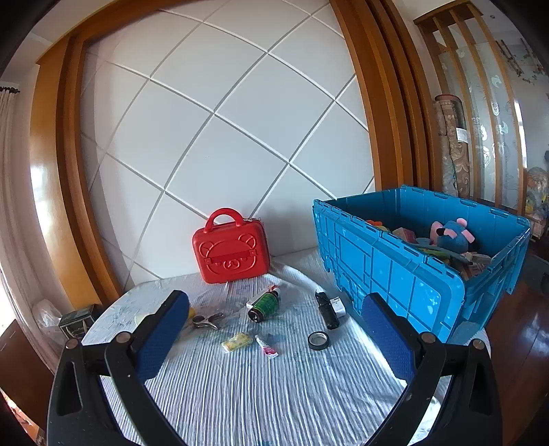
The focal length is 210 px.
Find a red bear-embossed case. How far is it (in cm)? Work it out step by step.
Position in the image: (229, 251)
Edge pixels: (194, 251), (265, 236)
Size in the image = √((265 − 194)² + (251 − 236)²) = 73 px
Physical size ≈ 29.0 cm
Depth = focal length × physical size ÷ size in the image = 210 × 29.0 ÷ 73 = 83.4 cm
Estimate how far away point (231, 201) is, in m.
0.949
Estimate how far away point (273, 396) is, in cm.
36.0
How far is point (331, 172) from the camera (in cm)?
98.7
